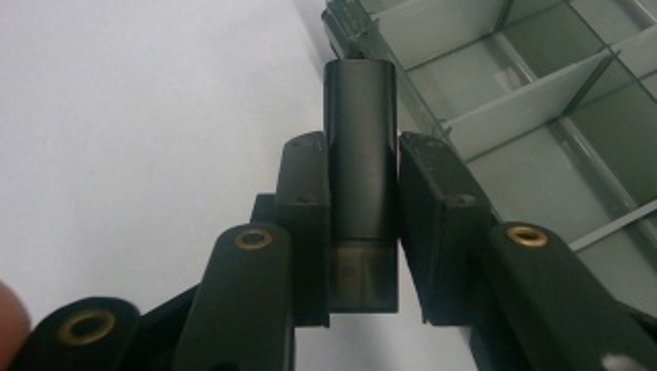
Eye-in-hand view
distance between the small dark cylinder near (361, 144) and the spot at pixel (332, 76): 0.021m
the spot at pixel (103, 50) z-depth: 0.213m
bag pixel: Not visible
